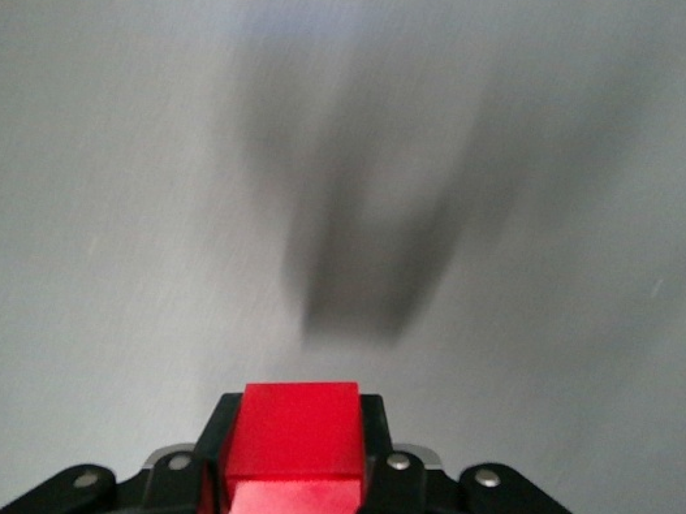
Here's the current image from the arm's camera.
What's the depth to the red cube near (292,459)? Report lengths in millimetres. 125
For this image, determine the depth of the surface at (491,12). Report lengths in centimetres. 14.4
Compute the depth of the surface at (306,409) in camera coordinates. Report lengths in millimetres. 142
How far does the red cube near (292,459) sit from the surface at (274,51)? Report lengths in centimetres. 11.5
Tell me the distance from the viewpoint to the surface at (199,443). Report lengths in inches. 5.1
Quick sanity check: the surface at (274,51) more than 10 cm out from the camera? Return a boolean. True
